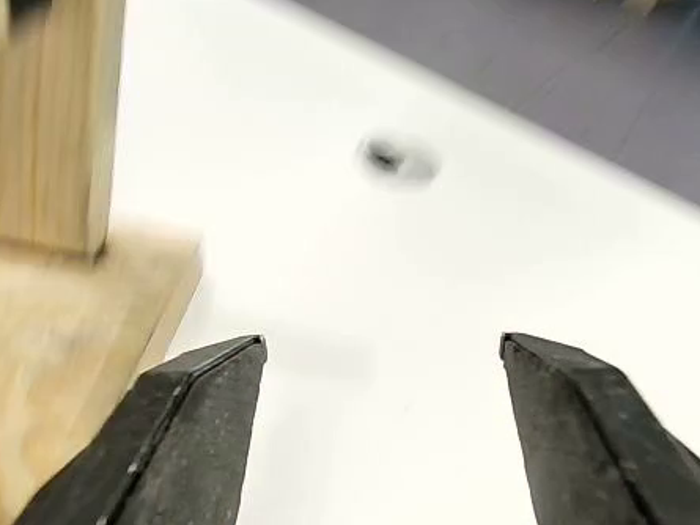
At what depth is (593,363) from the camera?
71mm

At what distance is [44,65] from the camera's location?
159 millimetres

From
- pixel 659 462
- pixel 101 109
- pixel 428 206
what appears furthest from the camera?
pixel 428 206

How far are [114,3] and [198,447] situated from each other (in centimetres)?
14.4

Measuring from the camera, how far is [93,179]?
0.585 feet

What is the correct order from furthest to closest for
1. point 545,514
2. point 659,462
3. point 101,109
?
point 101,109 > point 545,514 > point 659,462

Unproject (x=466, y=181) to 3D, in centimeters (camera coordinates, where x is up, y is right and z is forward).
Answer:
(5.5, 8.0, 33.0)

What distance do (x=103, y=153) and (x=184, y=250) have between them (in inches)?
1.83

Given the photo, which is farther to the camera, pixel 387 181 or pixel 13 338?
pixel 387 181

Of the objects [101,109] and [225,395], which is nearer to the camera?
[225,395]

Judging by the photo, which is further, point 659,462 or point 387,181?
point 387,181

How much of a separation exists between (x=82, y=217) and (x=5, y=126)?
3.4 cm

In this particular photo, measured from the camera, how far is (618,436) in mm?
57

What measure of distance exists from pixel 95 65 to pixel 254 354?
0.374 ft

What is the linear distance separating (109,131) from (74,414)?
0.095 metres

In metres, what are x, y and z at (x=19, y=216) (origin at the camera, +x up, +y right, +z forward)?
(0.016, -0.118, 0.184)

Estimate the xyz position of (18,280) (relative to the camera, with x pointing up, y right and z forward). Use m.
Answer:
(-0.007, -0.117, 0.180)

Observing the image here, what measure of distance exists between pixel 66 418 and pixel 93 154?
0.285 feet

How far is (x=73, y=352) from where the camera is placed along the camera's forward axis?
0.163m

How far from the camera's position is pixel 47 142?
0.170 meters

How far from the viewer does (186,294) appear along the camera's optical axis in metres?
0.210

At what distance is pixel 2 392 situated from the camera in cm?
15.0

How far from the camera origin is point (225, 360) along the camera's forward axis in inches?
3.27
